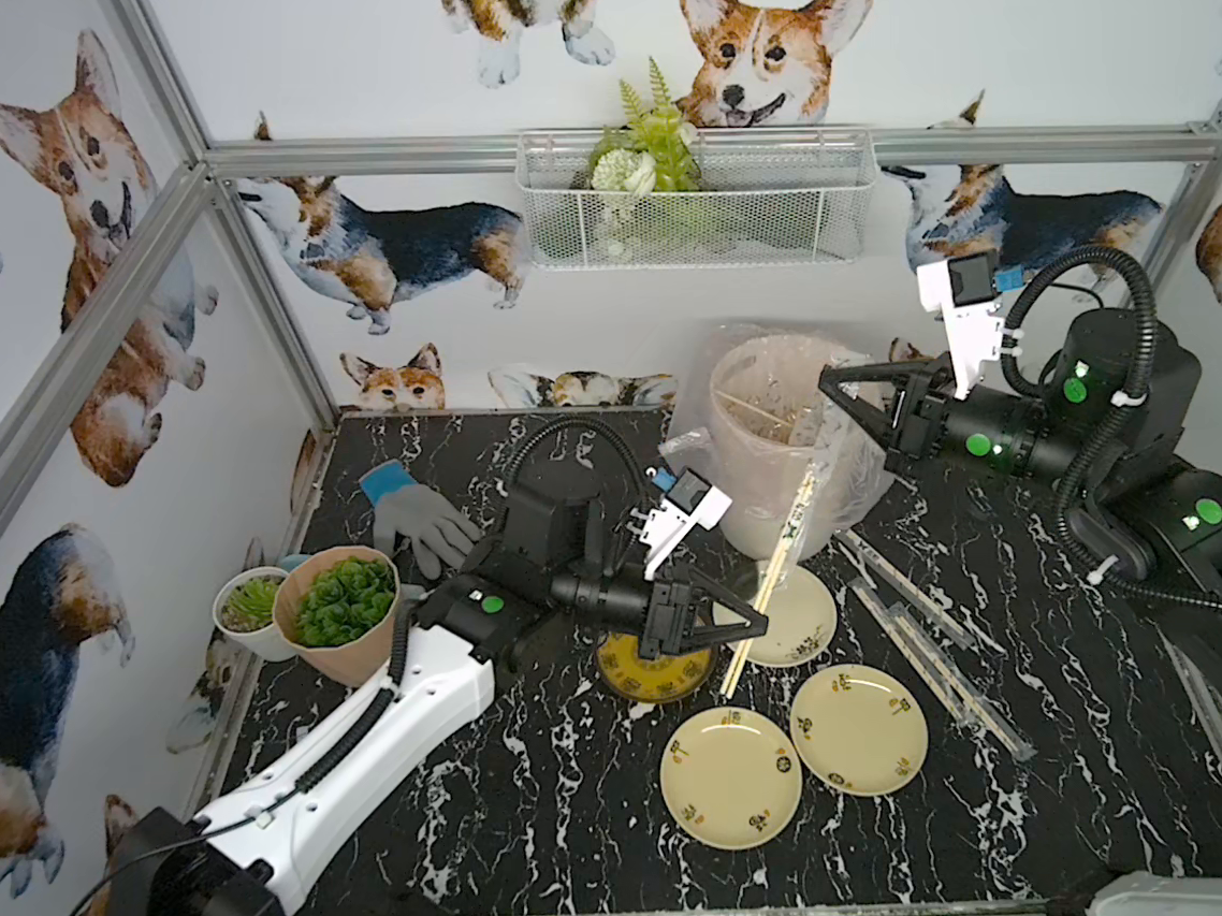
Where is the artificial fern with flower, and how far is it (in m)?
(648, 183), 0.831 m
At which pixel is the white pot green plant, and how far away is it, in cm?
(244, 601), 89.5 cm
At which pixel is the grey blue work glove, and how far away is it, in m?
(399, 507), 1.137 m
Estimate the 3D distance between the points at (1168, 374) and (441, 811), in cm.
78.7
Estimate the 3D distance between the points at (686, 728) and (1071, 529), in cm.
54.0
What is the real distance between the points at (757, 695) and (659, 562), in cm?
38.6
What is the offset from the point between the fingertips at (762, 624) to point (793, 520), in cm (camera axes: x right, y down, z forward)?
2.3, -8.6, -0.9
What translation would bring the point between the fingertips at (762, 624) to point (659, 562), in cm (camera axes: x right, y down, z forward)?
-8.4, -5.4, -3.0
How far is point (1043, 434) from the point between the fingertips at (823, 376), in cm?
16.1
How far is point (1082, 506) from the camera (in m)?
0.478
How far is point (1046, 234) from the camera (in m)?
1.076
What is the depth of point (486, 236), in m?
1.063
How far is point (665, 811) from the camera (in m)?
0.847
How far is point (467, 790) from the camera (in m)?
0.875
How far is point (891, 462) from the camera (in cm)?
54.5
